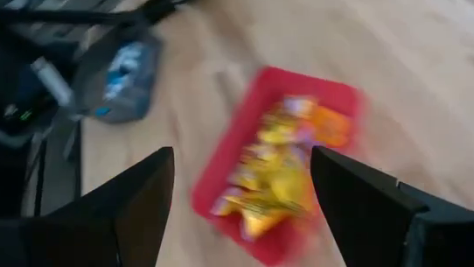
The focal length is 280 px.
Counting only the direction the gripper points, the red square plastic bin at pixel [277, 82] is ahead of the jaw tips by 23.6cm.
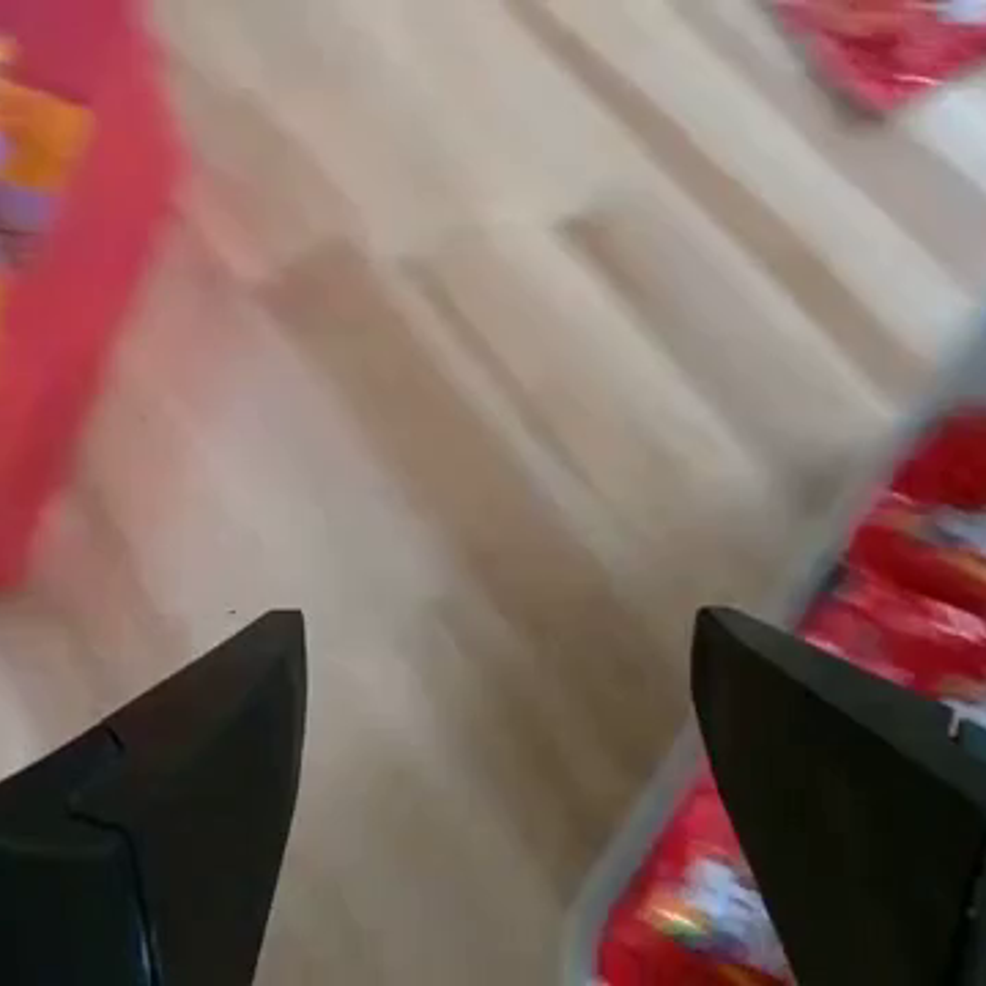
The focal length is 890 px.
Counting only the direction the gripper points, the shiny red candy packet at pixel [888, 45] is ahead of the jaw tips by 23.4cm.
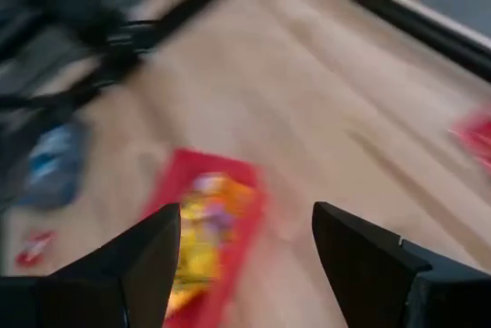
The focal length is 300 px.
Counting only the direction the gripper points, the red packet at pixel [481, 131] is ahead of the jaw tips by 18.9cm.
